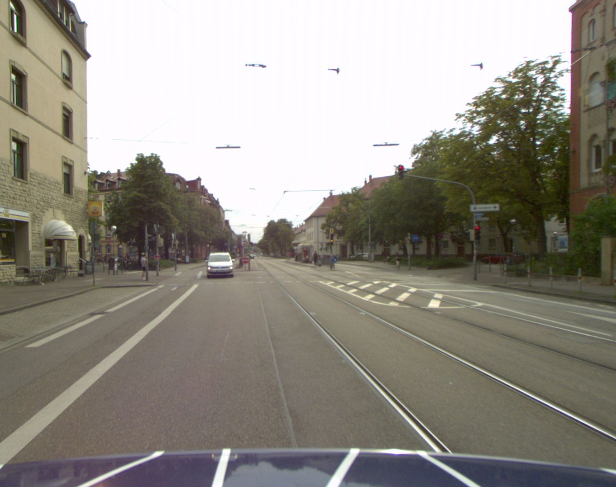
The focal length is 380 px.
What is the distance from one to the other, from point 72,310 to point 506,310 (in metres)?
12.9

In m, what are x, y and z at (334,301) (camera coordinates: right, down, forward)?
(0.66, 1.91, 12.69)

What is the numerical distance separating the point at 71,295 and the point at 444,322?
42.4 ft

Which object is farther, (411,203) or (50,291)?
(411,203)

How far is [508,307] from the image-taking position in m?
12.6

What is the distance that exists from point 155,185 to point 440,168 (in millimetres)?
29552

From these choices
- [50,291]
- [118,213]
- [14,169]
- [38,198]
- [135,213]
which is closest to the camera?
[50,291]

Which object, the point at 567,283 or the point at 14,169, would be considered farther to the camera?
the point at 567,283

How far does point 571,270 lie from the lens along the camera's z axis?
68.7 feet

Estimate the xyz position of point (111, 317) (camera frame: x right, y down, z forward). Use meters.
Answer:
(-5.80, 2.15, 10.05)

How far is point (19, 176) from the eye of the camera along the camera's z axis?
16.5 m

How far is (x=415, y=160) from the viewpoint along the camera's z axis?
172 ft

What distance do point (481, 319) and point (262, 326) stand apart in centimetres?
516

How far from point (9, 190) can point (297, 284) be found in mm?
14473

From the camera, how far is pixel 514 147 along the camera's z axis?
34423mm

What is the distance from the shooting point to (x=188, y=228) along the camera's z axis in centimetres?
5092

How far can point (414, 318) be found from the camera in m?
9.72

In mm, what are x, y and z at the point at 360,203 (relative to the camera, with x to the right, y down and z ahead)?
(8397, -7050, 72919)

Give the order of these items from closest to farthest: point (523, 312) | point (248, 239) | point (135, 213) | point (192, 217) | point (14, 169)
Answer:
point (523, 312), point (14, 169), point (248, 239), point (135, 213), point (192, 217)

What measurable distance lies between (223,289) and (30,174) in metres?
11.5

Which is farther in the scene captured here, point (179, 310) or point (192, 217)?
point (192, 217)

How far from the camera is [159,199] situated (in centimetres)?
4379

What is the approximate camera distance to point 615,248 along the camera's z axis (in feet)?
61.4
